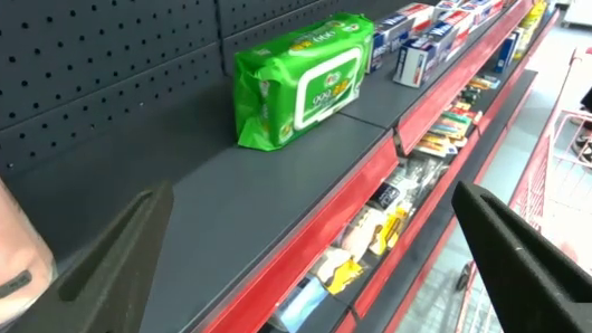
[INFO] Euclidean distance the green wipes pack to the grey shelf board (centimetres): 15.2
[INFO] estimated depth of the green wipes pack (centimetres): 39.2
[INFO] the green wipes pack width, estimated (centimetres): 11.1
